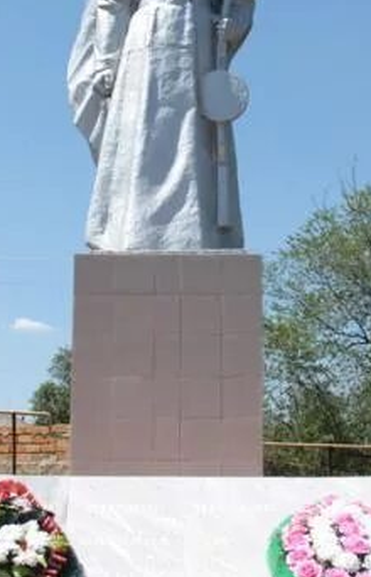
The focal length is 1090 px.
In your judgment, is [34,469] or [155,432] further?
[34,469]

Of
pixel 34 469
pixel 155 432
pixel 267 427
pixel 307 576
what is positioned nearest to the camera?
pixel 307 576

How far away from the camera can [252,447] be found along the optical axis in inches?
248

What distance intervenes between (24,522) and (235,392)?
63.7 inches

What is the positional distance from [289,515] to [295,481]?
9.8 inches

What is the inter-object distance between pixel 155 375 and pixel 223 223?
3.59 ft

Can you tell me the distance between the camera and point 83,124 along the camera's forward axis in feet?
23.7

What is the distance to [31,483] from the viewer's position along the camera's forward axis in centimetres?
573

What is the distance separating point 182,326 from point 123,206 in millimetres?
922

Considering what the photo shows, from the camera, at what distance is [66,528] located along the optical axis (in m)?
5.49

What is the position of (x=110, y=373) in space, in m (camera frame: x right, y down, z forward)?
(-0.44, 0.49, 6.37)

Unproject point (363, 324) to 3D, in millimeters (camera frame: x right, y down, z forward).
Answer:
(2740, 555, 16859)

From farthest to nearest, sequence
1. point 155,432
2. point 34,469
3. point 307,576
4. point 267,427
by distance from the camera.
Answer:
point 267,427 > point 34,469 > point 155,432 > point 307,576

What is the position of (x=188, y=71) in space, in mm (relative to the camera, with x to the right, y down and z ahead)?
(16, -1382, 6886)

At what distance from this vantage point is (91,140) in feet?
23.6

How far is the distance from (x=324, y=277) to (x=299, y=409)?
209cm

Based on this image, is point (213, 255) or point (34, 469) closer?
point (213, 255)

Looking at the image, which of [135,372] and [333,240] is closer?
[135,372]

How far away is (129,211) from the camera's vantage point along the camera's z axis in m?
6.78

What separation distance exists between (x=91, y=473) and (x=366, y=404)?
10.5 meters

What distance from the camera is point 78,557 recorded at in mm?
5324

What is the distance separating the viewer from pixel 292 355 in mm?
16620

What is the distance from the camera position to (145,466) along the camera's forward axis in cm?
629
